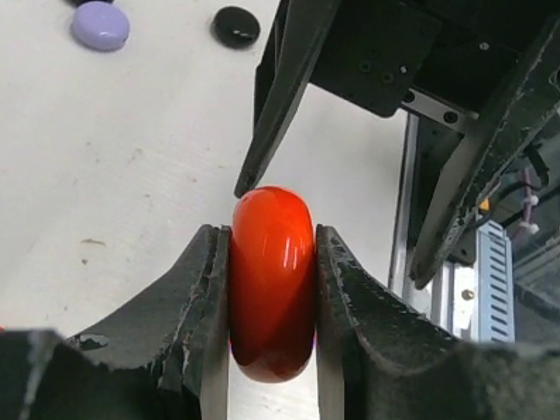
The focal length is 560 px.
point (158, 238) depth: 41 centimetres.
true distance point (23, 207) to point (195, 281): 33 centimetres.
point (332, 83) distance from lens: 23 centimetres.
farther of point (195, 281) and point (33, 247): Point (33, 247).
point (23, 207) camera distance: 39 centimetres.
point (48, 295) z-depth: 36 centimetres.
